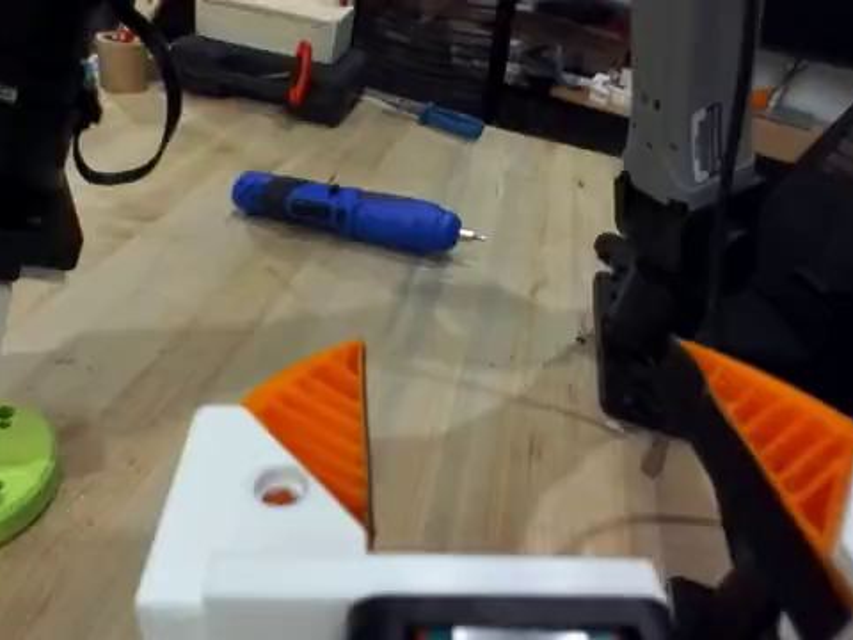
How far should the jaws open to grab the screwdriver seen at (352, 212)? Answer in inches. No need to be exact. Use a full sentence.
A grasp on the screwdriver seen at (352, 212) requires a jaw opening of about 2 in.
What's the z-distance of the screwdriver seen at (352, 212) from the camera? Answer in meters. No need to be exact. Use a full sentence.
The camera sees the screwdriver seen at (352, 212) at a depth of 0.56 m.
